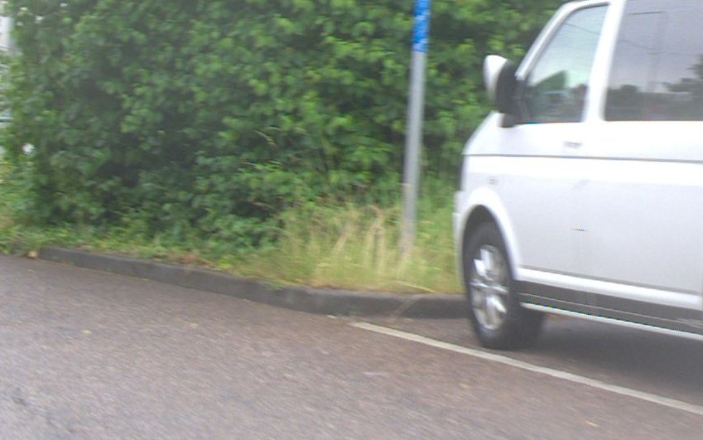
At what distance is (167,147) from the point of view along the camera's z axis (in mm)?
21671

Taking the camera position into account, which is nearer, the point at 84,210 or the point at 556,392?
the point at 556,392

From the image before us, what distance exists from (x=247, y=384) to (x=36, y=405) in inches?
46.0

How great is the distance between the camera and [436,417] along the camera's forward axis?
1264 centimetres

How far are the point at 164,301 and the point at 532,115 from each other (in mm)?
4401

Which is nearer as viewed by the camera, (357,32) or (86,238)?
(357,32)

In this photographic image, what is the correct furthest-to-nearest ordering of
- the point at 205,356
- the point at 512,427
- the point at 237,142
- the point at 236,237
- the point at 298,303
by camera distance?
the point at 236,237
the point at 237,142
the point at 298,303
the point at 205,356
the point at 512,427

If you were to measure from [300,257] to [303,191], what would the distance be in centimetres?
45

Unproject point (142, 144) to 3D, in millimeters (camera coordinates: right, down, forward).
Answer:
(-1562, -557, 21162)

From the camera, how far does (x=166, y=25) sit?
20.2 meters

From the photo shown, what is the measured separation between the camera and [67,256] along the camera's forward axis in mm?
21318

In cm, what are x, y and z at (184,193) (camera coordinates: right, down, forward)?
(-123, -19, 2090)

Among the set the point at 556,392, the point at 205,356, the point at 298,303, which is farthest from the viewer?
the point at 298,303

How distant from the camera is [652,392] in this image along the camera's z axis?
1325 centimetres

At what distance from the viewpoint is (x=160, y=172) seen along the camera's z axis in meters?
21.8

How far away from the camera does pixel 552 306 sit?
14.3 m

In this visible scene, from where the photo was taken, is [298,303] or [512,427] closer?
[512,427]

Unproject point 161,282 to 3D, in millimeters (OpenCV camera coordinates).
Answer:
(-1305, 431, 19511)

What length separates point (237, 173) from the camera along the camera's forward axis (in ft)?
64.2

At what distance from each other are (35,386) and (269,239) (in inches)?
195

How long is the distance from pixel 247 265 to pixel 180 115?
1.98m

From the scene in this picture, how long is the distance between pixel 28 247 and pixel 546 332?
815cm

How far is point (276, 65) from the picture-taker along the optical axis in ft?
60.6
